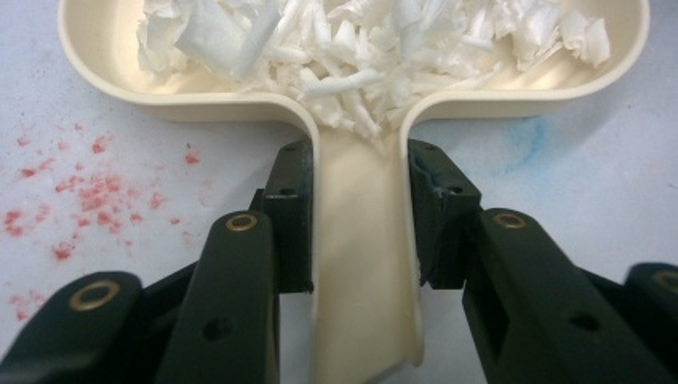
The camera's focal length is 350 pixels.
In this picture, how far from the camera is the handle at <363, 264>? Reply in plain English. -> Close to 10.2 cm.
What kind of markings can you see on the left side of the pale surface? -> There are scattered red specks and smudges on it.
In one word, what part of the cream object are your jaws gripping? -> Handle
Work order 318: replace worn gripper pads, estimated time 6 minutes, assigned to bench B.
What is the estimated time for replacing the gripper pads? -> The estimated time is 6 minutes.
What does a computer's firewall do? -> Filters network traffic
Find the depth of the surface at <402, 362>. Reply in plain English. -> Around 9.7 cm.
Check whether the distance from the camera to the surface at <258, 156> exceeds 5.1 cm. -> yes
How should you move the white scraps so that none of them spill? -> Keep them level and move slowly.
